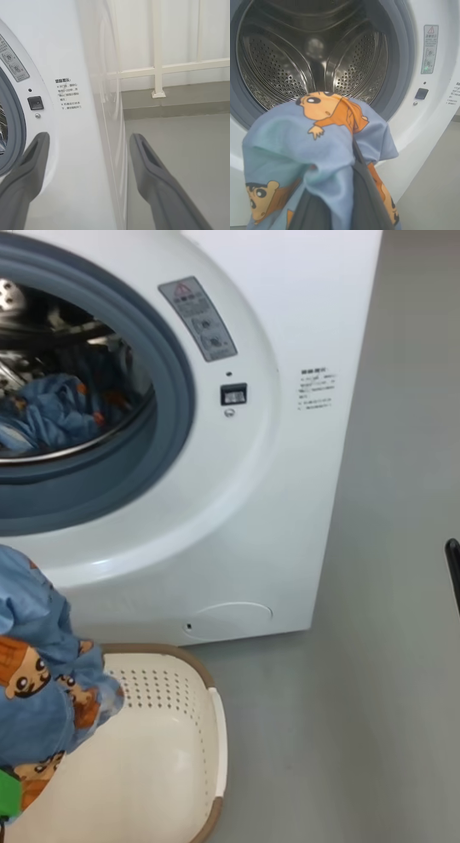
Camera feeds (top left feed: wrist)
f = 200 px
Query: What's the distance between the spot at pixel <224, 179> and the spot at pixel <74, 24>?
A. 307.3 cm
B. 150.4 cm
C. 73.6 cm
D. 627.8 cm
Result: C
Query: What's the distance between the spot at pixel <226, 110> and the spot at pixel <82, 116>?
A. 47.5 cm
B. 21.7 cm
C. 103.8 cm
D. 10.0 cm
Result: C
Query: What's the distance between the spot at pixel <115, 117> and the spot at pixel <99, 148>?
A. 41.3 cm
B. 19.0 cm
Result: B
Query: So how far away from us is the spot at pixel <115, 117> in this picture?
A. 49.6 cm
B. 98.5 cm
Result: A
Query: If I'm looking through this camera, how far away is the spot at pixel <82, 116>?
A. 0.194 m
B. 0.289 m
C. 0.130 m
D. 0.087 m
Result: B
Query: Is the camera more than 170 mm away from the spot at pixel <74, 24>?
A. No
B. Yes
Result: B
